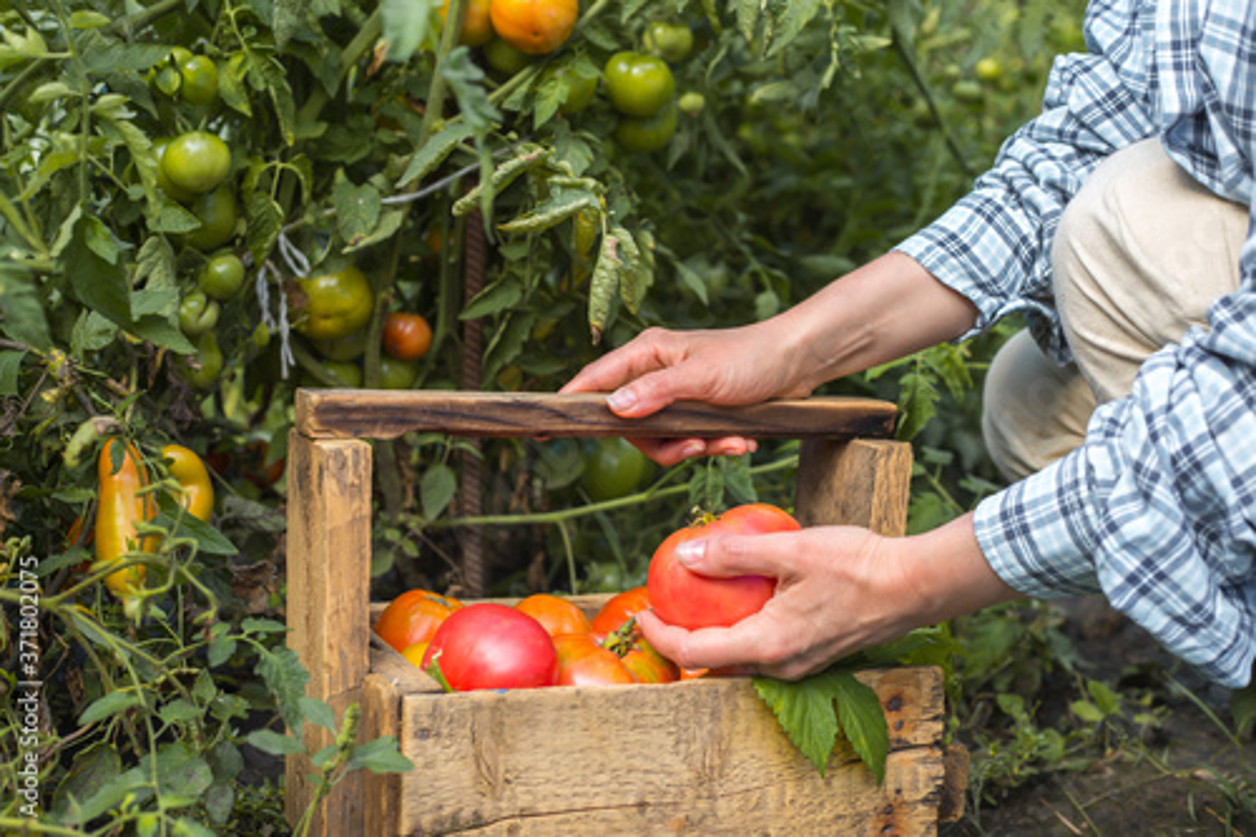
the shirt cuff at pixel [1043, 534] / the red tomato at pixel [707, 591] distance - 0.2 m.
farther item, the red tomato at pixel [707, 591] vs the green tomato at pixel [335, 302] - The green tomato.
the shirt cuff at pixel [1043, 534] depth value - 1.1 m.
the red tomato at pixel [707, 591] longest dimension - 0.1 m.
